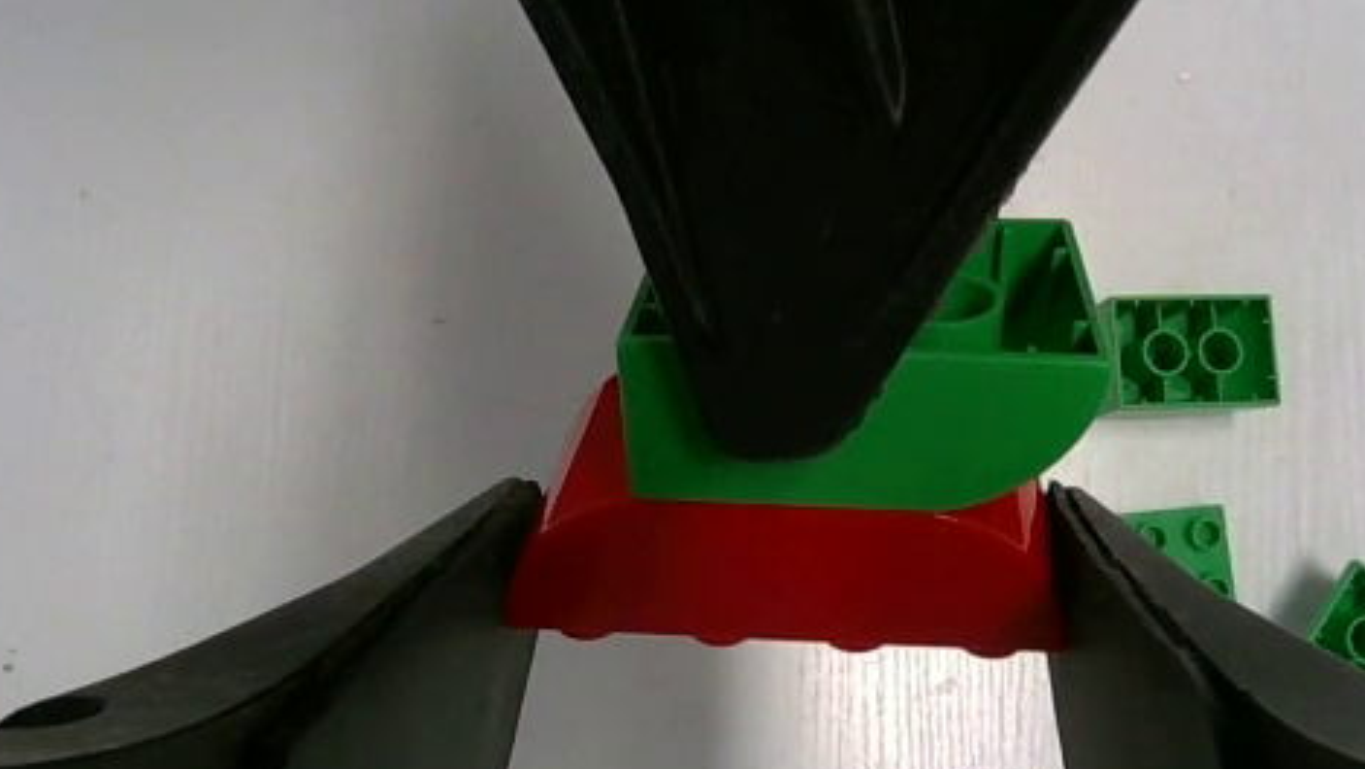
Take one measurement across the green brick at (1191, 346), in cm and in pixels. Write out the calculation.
True size ≈ 3.2 cm
Edges: (1190, 299), (1193, 410)
Size in pixels = √((1193 − 1190)² + (410 − 299)²) = 111 px
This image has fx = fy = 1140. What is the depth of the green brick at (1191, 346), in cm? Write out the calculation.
Distance = focal length × true size / size in pixels = 1140 × 3.2 / 111 = 32.9 cm
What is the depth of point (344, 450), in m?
0.307
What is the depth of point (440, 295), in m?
0.316
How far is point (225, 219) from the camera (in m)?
0.313
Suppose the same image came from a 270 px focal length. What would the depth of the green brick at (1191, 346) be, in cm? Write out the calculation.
Distance = focal length × true size / size in pixels = 270 × 3.2 / 111 = 7.8 cm
